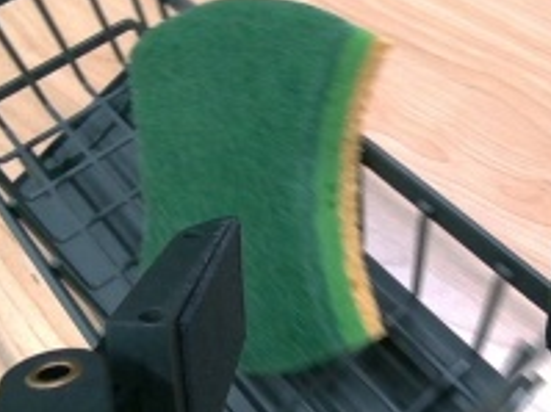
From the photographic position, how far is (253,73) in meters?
0.156

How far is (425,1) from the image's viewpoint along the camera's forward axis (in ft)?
1.181

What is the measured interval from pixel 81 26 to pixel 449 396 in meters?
0.317

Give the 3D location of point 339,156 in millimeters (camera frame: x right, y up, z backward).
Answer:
(16, 12, -150)

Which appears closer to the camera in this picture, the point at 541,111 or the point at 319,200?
the point at 319,200

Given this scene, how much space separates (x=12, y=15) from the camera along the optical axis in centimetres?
40.3

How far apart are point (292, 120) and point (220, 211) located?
0.032m

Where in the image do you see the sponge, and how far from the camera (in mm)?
[247, 172], 157 mm

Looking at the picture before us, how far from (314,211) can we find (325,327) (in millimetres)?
29

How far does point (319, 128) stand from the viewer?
14.8cm

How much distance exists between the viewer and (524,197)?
0.269 metres

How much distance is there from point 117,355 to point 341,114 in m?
0.093

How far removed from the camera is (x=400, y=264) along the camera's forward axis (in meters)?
0.260

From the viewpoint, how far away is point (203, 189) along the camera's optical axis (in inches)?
6.56

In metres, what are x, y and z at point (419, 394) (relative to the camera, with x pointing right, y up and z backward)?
(0.046, -0.061, -0.186)

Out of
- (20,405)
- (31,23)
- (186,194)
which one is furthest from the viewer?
(31,23)

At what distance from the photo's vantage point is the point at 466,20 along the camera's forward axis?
0.345 m

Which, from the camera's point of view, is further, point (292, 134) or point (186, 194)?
point (186, 194)
